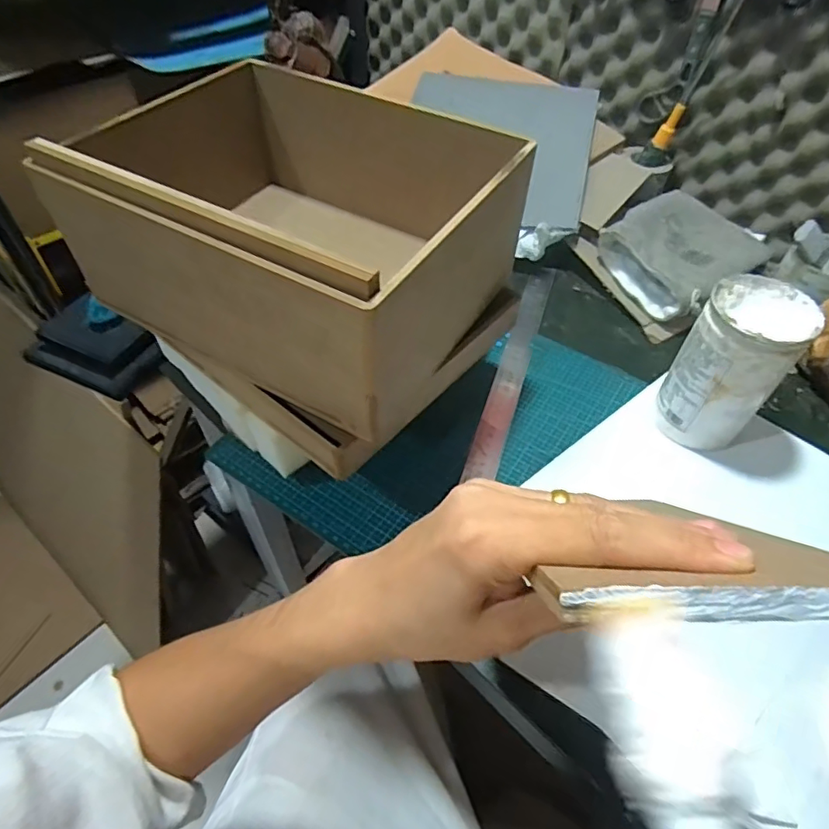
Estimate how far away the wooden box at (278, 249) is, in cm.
39.1
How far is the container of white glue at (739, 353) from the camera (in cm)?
44.4
